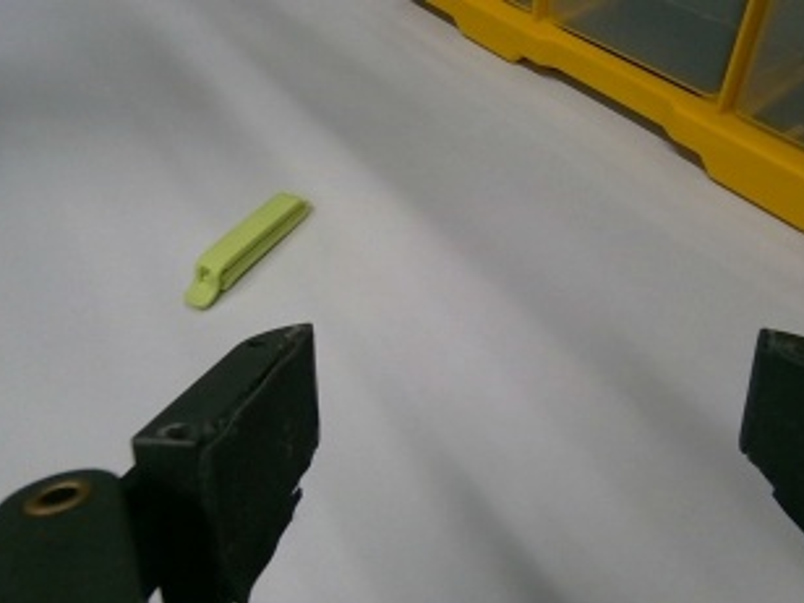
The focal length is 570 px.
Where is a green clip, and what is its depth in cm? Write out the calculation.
Location: (223, 264)
Opposite edges: (186, 298), (296, 197)
Apparent size = sqrt((296 - 186)^2 + (298 - 197)^2) = 149 px
Real size ≈ 6.2 cm
Distance from the camera = focal length * real size / apparent size = 570 * 6.2 / 149 = 23.7 cm
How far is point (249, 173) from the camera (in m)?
0.28
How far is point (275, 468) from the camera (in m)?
0.08
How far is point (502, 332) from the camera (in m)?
0.21
